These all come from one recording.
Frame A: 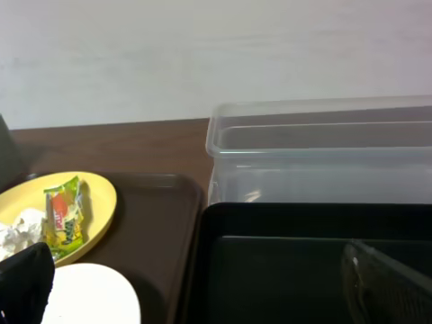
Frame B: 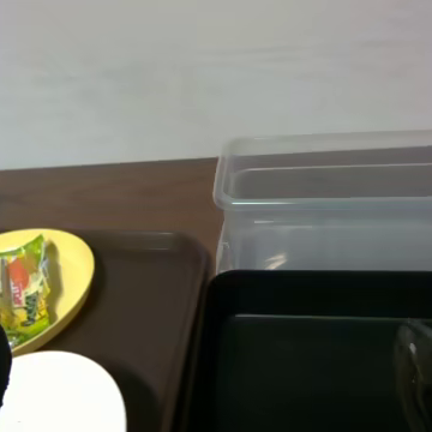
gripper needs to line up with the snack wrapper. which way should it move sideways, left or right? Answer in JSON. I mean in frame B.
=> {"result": "left"}
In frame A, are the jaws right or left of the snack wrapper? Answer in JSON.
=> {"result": "right"}
